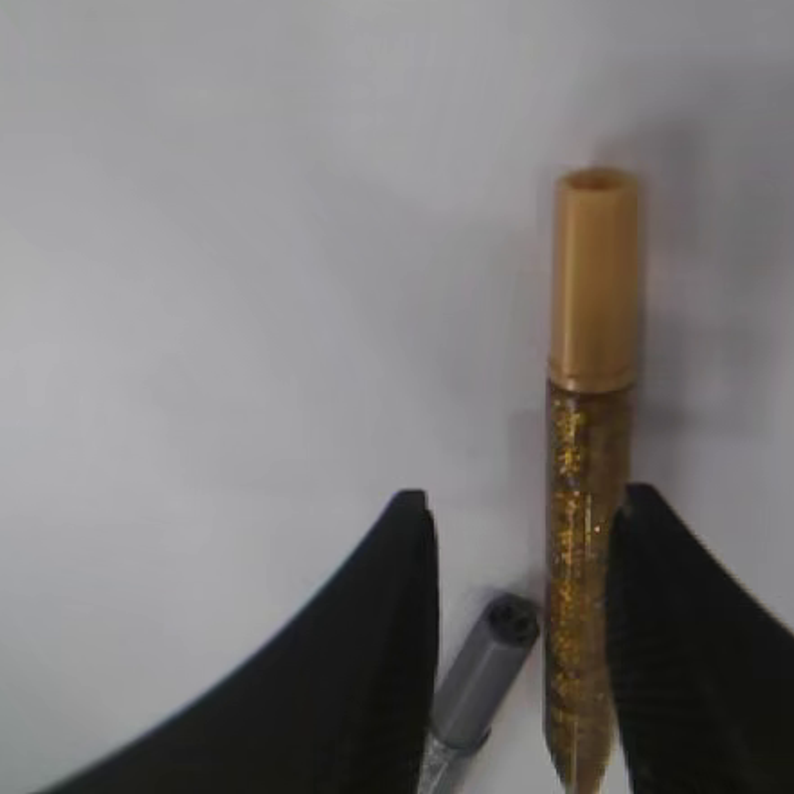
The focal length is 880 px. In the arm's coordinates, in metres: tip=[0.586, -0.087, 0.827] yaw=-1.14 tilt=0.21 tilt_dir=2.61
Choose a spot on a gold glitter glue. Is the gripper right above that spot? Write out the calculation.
Gold glitter glue: pixel (584, 472)
Spot straight below the gripper: (541, 407)
Offset right in the image: about 0.008 m
Offset up in the image: about -0.009 m
Image right, in the arm's axes = (cos(yaw), sin(yaw)) = (cos(-1.14), sin(-1.14)) = (0.418, -0.909)
Image up, in the arm's axes = (-sin(yaw), cos(yaw)) = (0.909, 0.418)
Move = offset right * image right + offset up * image up = 0.008 * (0.418, -0.909) + (-0.009) * (0.909, 0.418) = (-0.005, -0.011) m
Goal = tip + move = (0.586, -0.087) + (-0.005, -0.011) = (0.581, -0.098) m
Length of the move = sqrt((-0.005)^2 + (-0.011)^2) = 0.012 m
Lined up (within 0.02 m)? 0.012 < 0.02, so yes
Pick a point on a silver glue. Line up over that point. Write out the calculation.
Silver glue: pixel (481, 659)
Spot straight below the gripper: (541, 407)
Offset right in the image: about -0.010 m
Offset up in the image: about -0.055 m
Image right, in the arm's axes = (cos(yaw), sin(yaw)) = (cos(-1.14), sin(-1.14)) = (0.418, -0.909)
Image up, in the arm's axes = (-sin(yaw), cos(yaw)) = (0.909, 0.418)
Move = offset right * image right + offset up * image up = -0.010 * (0.418, -0.909) + (-0.055) * (0.909, 0.418) = (-0.054, -0.014) m
Goal = tip + move = (0.586, -0.087) + (-0.054, -0.014) = (0.532, -0.101) m
Length of the move = sqrt((-0.054)^2 + (-0.014)^2) = 0.056 m
Lined up to begin with (within 0.02 m)? 0.056 >= 0.02, so no
